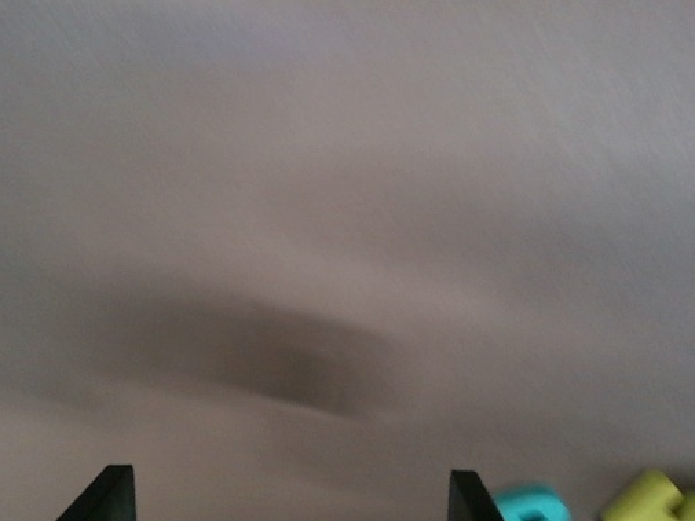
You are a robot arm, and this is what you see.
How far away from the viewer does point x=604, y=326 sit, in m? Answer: Around 0.189 m.
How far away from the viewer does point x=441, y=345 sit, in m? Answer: Around 0.189 m.
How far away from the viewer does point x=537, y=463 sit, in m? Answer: Around 0.207 m.
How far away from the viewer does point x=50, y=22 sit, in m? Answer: Around 0.155 m.
